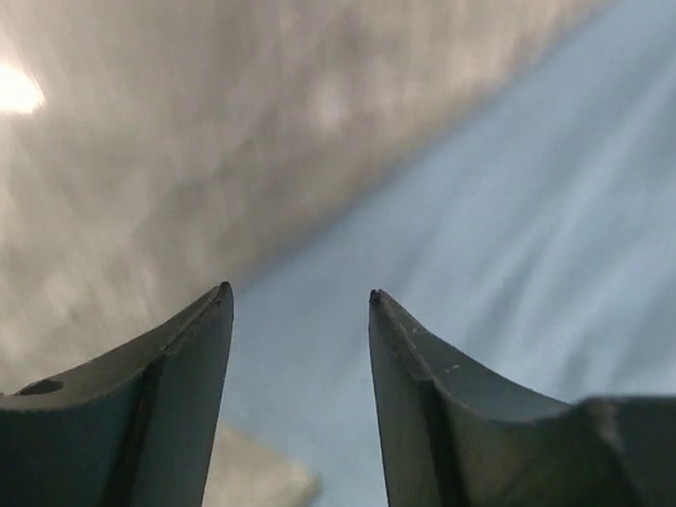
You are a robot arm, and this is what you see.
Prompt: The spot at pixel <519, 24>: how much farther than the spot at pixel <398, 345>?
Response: approx. 10.1 centimetres

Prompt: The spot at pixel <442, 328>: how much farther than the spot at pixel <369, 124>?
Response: approx. 9.0 centimetres

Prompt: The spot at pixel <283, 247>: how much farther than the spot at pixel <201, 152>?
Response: approx. 3.7 centimetres

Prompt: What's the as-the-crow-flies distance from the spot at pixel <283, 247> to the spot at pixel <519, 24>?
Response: approx. 13.4 centimetres

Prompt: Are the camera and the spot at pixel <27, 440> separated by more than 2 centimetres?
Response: yes

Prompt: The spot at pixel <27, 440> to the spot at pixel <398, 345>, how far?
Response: approx. 6.7 centimetres

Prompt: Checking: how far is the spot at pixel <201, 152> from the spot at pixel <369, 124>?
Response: approx. 6.8 centimetres

